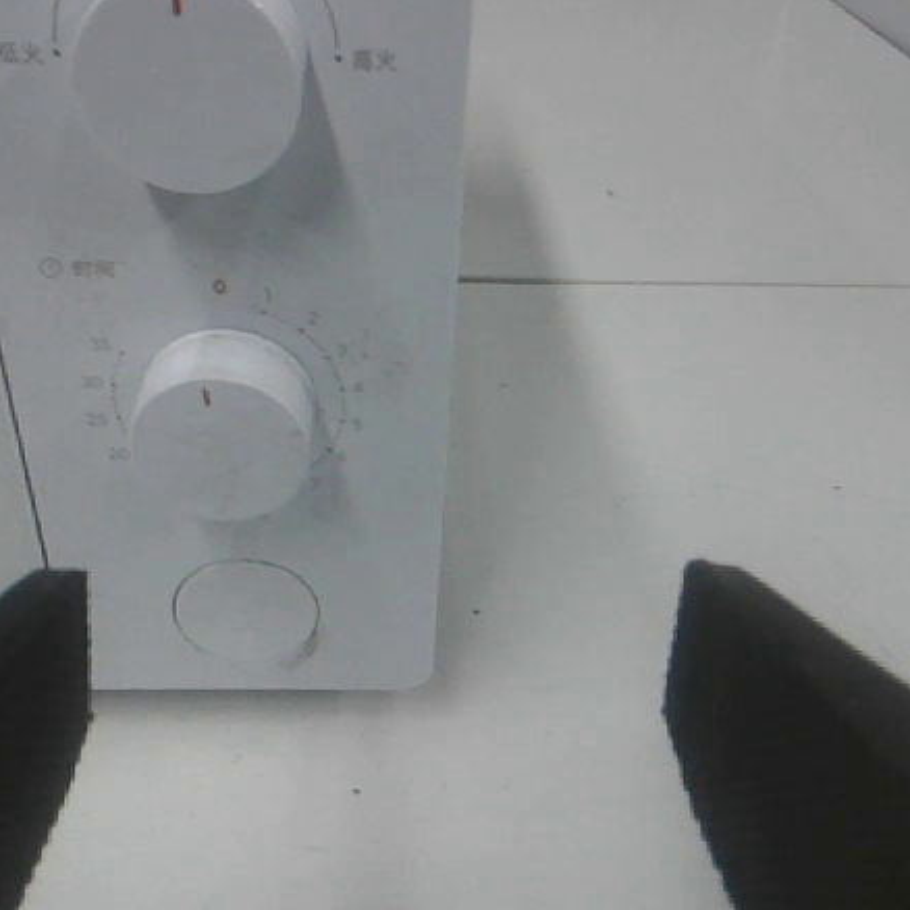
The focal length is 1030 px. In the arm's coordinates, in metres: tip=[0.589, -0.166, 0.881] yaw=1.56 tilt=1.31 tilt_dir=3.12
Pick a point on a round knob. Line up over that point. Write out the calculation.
Round knob: pixel (188, 52)
Spot straight below the gripper: below the image
Offset right in the image ≈ -0.032 m
Offset up in the image ≈ 0.083 m
Image right, in the arm's axes = (cos(yaw), sin(yaw)) = (cos(1.56), sin(1.56)) = (0.011, 1.000)
Image up, in the arm's axes = (-sin(yaw), cos(yaw)) = (-1.000, 0.011)
Move = offset right * image right + offset up * image up = -0.032 * (0.011, 1.000) + 0.083 * (-1.000, 0.011) = (-0.083, -0.031) m
New position = tip + move = (0.589, -0.166) + (-0.083, -0.031) = (0.506, -0.197) m
Distance to move = sqrt((-0.083)^2 + (-0.031)^2) = 0.089 m
Lined up before the move (within 0.02 m)? 0.089 >= 0.02, so no
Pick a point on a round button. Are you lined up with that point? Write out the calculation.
Round button: pixel (244, 609)
Spot straight below the gripper: below the image
Offset right in the image ≈ -0.026 m
Offset up in the image ≈ 0.094 m
Image right, in the arm's axes = (cos(yaw), sin(yaw)) = (cos(1.56), sin(1.56)) = (0.011, 1.000)
Image up, in the arm's axes = (-sin(yaw), cos(yaw)) = (-1.000, 0.011)
Move = offset right * image right + offset up * image up = -0.026 * (0.011, 1.000) + 0.094 * (-1.000, 0.011) = (-0.094, -0.025) m
New position = tip + move = (0.589, -0.166) + (-0.094, -0.025) = (0.495, -0.191) m
Distance to move = sqrt((-0.094)^2 + (-0.025)^2) = 0.097 m
Lined up (within 0.02 m)? 0.097 >= 0.02, so no
